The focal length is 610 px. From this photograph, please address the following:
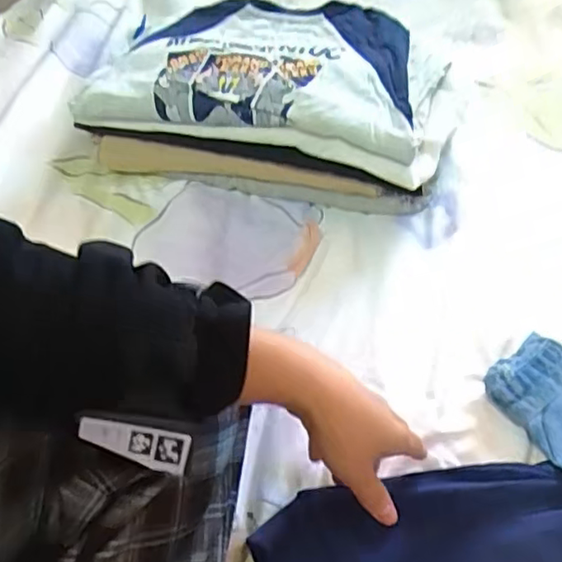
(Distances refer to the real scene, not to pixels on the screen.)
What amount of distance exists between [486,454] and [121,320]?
0.322m

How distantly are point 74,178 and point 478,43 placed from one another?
585 millimetres

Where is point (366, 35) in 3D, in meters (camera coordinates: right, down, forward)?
(0.098, -0.280, 0.686)

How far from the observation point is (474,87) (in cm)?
69.8

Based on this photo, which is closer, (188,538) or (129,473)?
(129,473)

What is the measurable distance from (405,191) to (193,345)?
377 millimetres

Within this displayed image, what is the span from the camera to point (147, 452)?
34.6 cm

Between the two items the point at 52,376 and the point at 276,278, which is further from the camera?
the point at 276,278

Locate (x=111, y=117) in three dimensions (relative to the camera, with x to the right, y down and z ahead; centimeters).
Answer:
(-18.3, -17.7, 66.1)

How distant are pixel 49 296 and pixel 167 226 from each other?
1.100ft

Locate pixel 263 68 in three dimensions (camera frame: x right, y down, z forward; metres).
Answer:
(-0.018, -0.221, 0.629)

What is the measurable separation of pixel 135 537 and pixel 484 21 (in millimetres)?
820

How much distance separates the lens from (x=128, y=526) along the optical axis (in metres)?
0.362

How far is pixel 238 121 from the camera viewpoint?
618 millimetres

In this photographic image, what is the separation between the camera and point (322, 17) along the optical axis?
72.1cm

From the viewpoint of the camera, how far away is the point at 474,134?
68.1 centimetres

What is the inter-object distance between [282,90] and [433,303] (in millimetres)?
259

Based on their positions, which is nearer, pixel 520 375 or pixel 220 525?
pixel 220 525

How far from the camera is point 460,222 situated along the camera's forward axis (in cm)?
63.0

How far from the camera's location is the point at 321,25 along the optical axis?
72.2cm

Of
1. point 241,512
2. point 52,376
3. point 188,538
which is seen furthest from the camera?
point 241,512

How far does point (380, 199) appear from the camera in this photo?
0.654m

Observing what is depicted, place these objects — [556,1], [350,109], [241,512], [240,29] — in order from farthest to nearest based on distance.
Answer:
1. [556,1]
2. [240,29]
3. [350,109]
4. [241,512]
